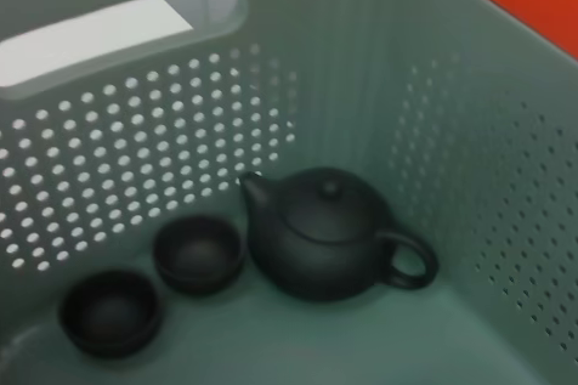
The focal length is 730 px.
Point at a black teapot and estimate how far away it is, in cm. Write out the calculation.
Position in the image: (326, 236)
Edge pixels: (248, 242), (395, 223)
Span in pixels = sqrt((395 - 248)**2 + (242 - 223)**2) = 148 px
True span ~ 8.0 cm
Depth = focal length * true span / span in pixels = 730 * 8.0 / 148 = 39.5 cm
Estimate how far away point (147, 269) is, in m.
0.39
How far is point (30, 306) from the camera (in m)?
0.36
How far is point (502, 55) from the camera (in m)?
0.31
